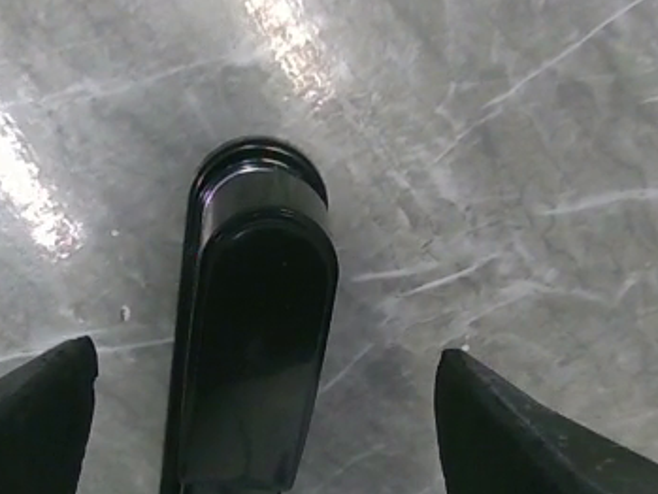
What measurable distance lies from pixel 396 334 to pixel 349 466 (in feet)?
0.140

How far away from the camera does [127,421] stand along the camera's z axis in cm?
20.5

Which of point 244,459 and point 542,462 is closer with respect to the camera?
point 542,462

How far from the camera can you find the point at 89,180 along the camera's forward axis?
0.190 metres

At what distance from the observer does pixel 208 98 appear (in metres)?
0.191

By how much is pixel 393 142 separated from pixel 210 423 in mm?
91

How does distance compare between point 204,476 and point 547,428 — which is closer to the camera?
point 547,428

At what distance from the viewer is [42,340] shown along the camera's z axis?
197 mm

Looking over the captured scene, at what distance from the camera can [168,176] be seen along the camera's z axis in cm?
19.3

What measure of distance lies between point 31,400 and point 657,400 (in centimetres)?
18.9

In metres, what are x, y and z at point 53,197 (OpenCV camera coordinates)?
(-0.072, -0.013, 0.190)

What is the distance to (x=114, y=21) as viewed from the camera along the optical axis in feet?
0.602

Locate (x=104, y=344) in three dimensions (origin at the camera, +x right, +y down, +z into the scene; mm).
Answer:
(-62, 27, 200)

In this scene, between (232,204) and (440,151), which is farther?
(440,151)

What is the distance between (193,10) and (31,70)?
0.043m

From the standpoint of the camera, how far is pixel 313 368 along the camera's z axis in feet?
0.495

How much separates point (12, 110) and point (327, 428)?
12.2 cm

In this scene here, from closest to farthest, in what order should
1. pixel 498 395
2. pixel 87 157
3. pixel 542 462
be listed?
pixel 542 462
pixel 498 395
pixel 87 157

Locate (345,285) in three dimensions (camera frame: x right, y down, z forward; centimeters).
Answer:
(0.5, 1.1, 20.6)

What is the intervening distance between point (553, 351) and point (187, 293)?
0.356 ft

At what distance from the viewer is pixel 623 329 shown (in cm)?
22.2

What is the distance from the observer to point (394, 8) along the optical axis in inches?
7.61

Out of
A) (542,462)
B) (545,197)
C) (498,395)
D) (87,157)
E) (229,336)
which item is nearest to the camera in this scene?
(542,462)
